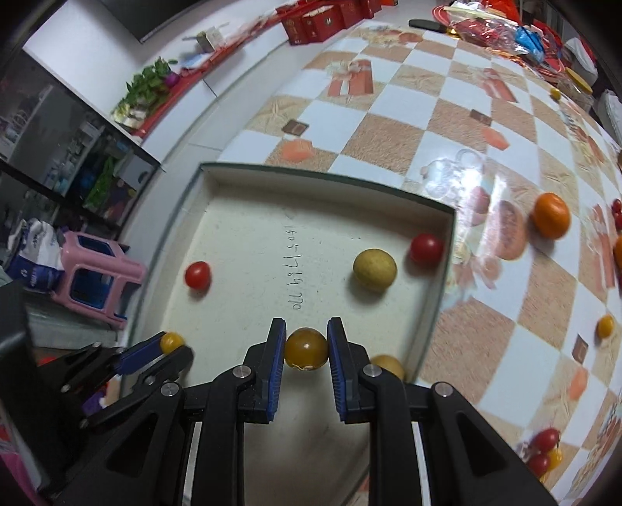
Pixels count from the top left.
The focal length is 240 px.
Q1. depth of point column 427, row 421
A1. Approx. 60 mm

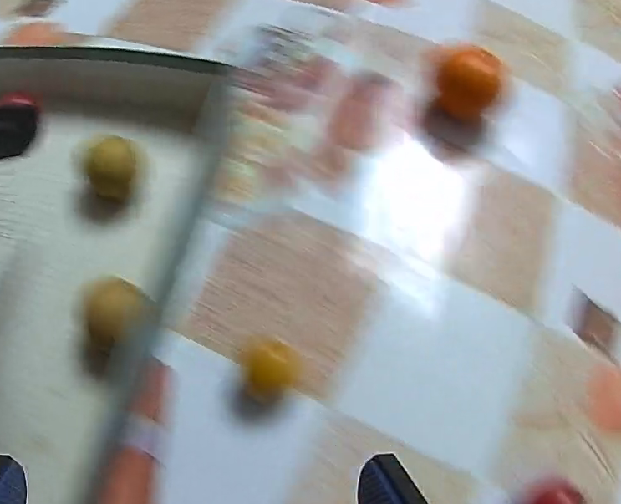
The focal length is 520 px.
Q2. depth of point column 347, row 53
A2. Approx. 255 mm

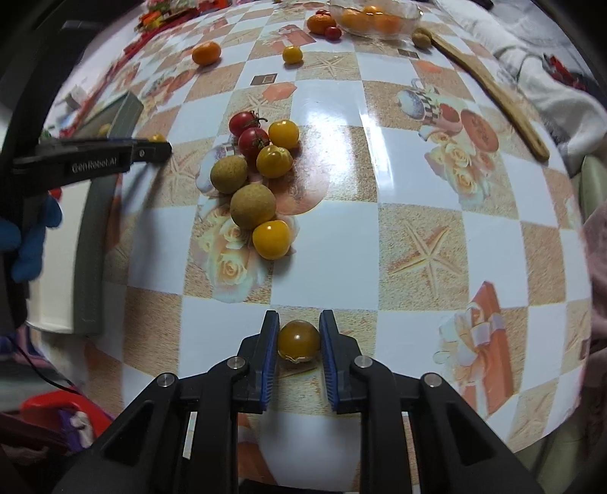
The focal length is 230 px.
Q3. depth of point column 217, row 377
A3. Approx. 66 mm

